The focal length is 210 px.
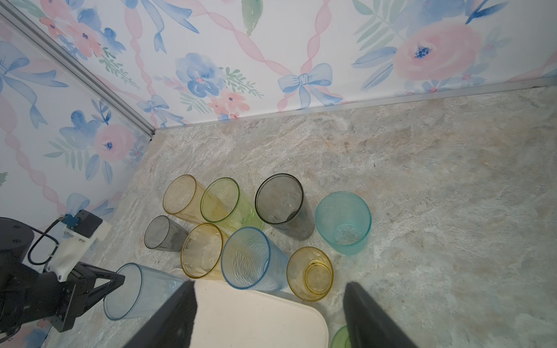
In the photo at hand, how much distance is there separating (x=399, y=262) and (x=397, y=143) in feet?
0.765

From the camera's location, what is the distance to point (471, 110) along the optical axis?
45.3 centimetres

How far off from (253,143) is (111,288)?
0.437 meters

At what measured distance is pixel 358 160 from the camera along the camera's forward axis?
1.601 ft

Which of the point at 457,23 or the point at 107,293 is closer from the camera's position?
the point at 107,293

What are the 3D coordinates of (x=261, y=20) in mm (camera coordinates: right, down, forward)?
(-38, -313, 462)

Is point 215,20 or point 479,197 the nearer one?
point 479,197

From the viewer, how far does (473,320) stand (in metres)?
0.310

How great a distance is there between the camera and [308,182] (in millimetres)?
508

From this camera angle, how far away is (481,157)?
406 millimetres

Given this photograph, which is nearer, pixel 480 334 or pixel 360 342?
pixel 360 342

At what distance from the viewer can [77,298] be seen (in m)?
0.300

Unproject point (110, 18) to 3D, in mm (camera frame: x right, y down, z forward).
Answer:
(-425, -367, 524)

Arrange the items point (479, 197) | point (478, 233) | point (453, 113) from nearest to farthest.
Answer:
point (478, 233)
point (479, 197)
point (453, 113)

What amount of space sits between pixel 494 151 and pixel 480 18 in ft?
0.740

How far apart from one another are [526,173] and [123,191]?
1.108m

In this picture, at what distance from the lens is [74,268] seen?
0.324 meters

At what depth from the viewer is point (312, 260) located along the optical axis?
1.316 ft

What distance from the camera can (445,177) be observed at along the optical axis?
16.19 inches

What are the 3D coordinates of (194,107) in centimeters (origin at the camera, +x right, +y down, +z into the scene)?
(-29.3, -21.6, 73.1)

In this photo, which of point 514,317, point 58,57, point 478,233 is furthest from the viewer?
point 58,57

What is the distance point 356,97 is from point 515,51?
0.968 ft

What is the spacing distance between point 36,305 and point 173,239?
235 mm
